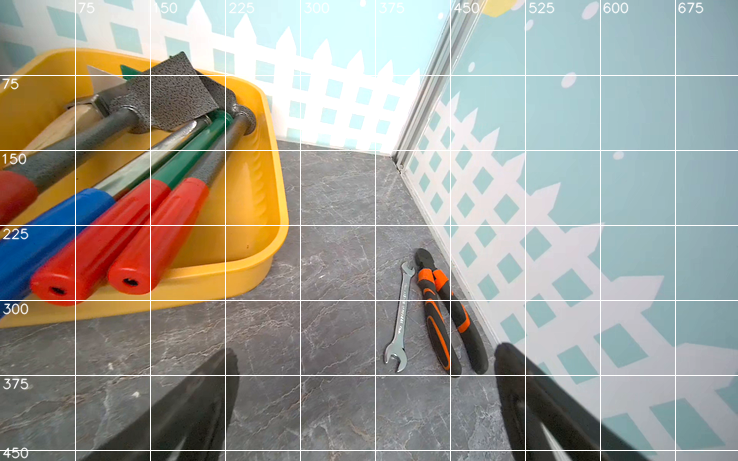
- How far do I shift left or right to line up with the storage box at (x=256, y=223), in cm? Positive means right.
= -13.5
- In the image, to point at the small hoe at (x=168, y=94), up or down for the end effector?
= up
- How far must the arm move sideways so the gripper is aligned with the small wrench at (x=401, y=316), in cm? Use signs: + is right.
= 4.3
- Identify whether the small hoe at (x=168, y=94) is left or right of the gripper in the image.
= left
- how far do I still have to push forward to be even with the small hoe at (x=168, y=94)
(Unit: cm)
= 31.9
